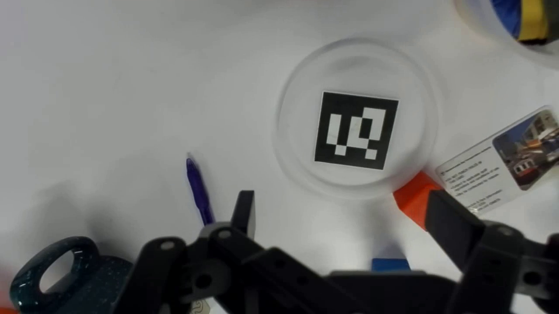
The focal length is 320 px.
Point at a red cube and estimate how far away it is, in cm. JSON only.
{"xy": [415, 198], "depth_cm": 23.4}
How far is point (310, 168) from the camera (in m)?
0.268
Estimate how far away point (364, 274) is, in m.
0.098
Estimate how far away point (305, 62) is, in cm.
24.1
